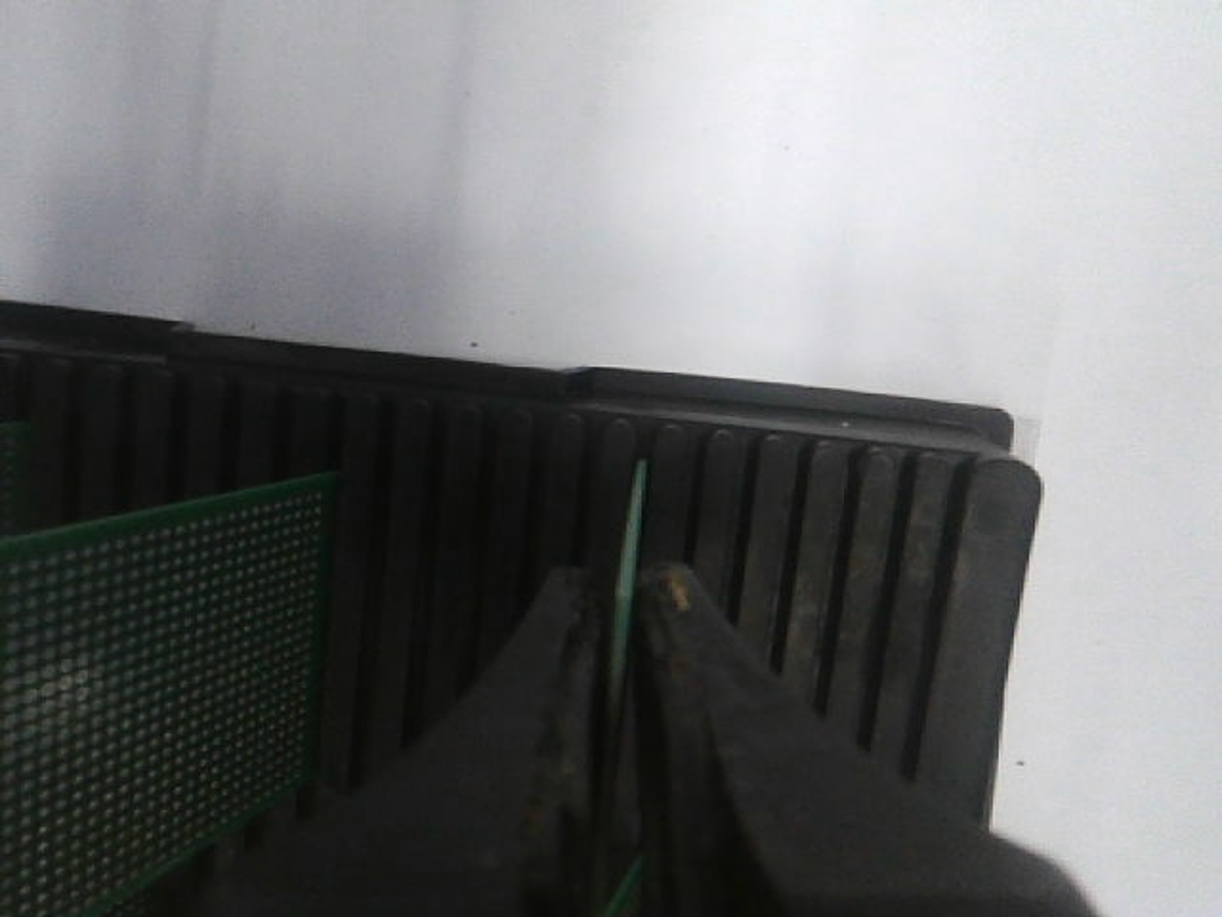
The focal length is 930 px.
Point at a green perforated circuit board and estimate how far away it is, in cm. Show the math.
Pixel: (163, 629)
Edges: (167, 507), (167, 870)
Apparent span = 870 - 507 = 363 px
Actual span ~ 5.8 cm
Depth = focal length * actual span / apparent span = 930 * 5.8 / 363 = 14.9 cm
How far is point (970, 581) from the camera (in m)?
0.171
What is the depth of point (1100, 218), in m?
0.202
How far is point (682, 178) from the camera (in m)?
0.205
